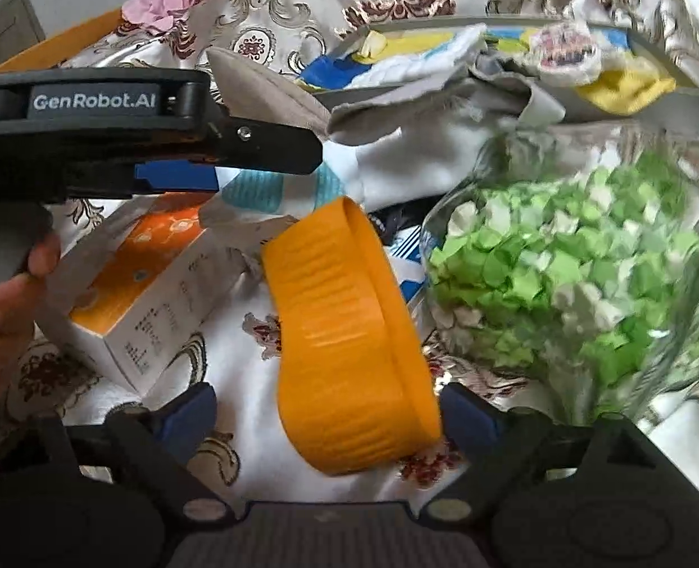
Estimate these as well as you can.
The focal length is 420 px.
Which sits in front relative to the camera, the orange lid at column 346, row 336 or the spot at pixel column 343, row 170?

orange lid at column 346, row 336

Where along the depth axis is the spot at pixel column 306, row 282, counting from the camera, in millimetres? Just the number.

154

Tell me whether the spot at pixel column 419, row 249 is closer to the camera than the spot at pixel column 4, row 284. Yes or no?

No.

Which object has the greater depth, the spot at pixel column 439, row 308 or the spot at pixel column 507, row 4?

spot at pixel column 507, row 4

